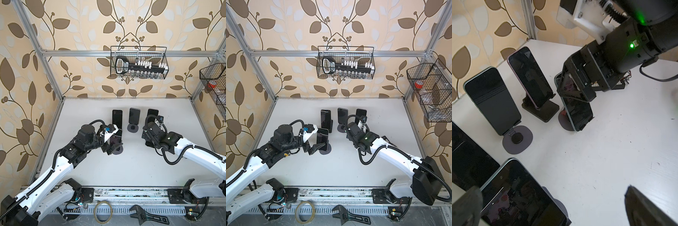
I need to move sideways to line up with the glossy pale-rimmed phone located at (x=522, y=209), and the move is 4 centimetres to the left.
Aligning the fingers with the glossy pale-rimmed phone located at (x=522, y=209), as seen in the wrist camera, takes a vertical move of 11 centimetres down.
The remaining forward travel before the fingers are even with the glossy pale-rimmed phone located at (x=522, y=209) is 6 centimetres.
